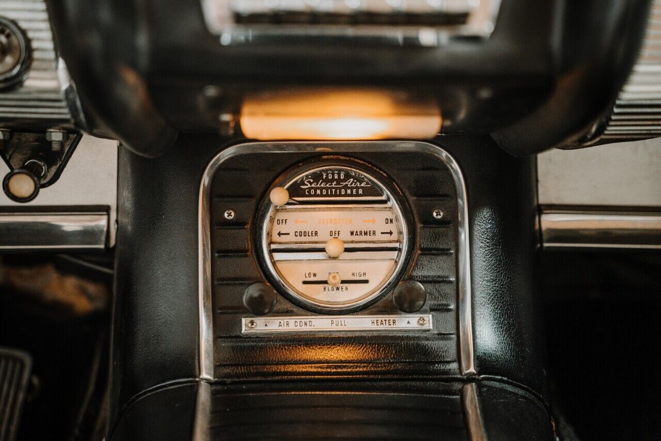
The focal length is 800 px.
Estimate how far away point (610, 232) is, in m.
0.672
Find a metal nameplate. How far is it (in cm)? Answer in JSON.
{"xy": [337, 323], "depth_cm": 56.6}
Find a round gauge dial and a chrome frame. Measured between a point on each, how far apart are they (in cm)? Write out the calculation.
Round gauge dial: at (334, 236), depth: about 56.7 cm
Chrome frame: at (334, 149), depth: about 56.8 cm
Gap across the image: about 6.2 cm
Depth gap = 56.8 - 56.7 = 0.1 cm
Total distance = sqrt(gap across the image^2 + depth gap^2) = sqrt(6.2^2 + 0.1^2) = 6.2 cm
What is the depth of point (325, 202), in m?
0.568
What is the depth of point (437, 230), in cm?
57.2
